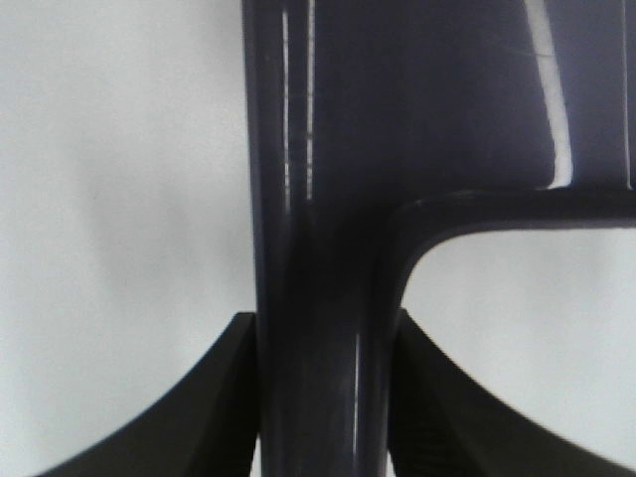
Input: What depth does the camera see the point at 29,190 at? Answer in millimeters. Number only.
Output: 161
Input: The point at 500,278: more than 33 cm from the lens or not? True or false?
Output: false
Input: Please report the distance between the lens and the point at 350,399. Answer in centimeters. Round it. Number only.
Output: 14
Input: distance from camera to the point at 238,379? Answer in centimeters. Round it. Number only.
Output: 9
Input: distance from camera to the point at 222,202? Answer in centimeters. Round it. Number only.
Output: 16
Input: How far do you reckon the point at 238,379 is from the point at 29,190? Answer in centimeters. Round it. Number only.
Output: 11
